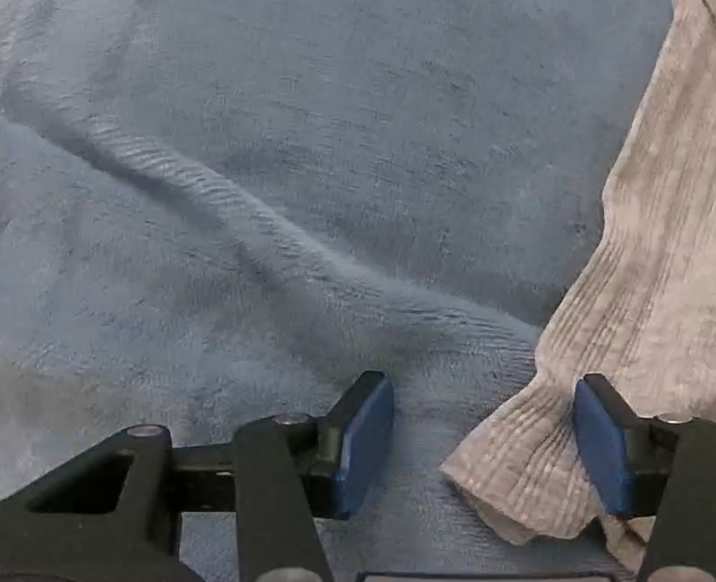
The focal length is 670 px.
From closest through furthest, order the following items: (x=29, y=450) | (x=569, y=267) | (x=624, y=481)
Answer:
(x=624, y=481)
(x=29, y=450)
(x=569, y=267)

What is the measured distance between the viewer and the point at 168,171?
178mm

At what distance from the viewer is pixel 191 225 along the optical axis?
174 mm

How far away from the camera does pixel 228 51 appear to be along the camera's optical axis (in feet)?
0.622

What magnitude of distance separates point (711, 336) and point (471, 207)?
78mm

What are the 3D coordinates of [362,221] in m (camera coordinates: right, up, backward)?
(0.001, 0.019, -0.183)

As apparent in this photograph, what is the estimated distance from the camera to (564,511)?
0.157 meters

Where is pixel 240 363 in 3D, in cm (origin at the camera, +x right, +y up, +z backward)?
(-3.0, -1.8, -16.6)

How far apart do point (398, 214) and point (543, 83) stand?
0.067 meters

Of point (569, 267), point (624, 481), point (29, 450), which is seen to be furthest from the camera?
point (569, 267)

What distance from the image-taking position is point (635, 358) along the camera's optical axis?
0.171 metres

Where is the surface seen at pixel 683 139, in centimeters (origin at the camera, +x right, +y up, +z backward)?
(10.5, 4.9, -19.7)

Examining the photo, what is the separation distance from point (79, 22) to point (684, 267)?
200 mm

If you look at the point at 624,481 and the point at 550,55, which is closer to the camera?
the point at 624,481

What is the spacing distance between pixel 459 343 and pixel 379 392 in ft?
0.113

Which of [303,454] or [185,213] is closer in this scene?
[303,454]

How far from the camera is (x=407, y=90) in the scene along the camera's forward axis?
195mm

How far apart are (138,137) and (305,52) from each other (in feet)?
0.183

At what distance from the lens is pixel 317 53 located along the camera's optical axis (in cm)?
19.3

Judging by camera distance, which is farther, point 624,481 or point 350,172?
point 350,172

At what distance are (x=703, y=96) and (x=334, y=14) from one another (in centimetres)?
12.7

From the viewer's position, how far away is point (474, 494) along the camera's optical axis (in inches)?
6.27

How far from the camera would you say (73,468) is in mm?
104
